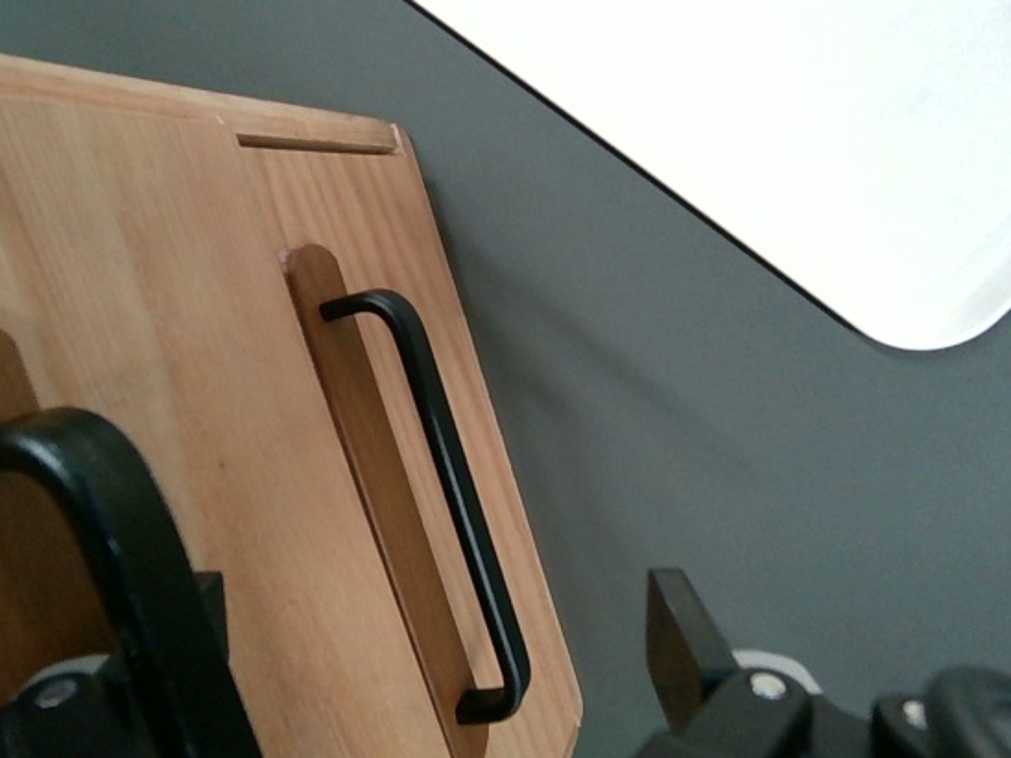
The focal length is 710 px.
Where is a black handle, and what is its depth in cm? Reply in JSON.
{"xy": [71, 449], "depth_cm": 11.2}
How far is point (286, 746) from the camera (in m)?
0.184
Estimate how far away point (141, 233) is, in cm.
18.8
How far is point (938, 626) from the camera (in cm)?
33.0
